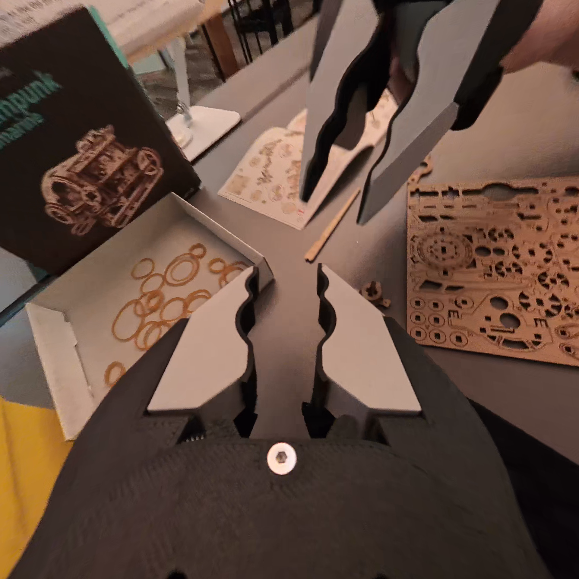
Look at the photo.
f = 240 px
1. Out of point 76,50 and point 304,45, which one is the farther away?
point 304,45
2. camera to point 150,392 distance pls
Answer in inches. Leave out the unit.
2.6
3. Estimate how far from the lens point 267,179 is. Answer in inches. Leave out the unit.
11.7
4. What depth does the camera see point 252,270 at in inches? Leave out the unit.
4.9
